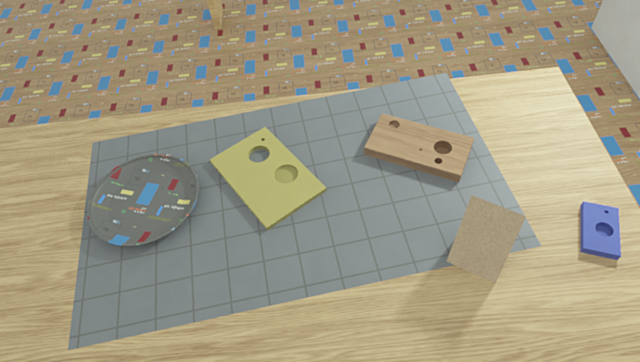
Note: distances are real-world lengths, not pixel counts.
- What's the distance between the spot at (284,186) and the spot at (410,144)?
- 21.3 cm
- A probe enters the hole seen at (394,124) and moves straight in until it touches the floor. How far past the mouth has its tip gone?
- 0.6 cm
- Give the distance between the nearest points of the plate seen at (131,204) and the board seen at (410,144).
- 26.8 cm
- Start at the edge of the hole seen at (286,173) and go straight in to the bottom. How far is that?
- 0.6 cm
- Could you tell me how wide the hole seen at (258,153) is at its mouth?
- 3.7 cm
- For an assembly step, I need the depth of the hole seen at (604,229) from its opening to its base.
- 0.9 cm
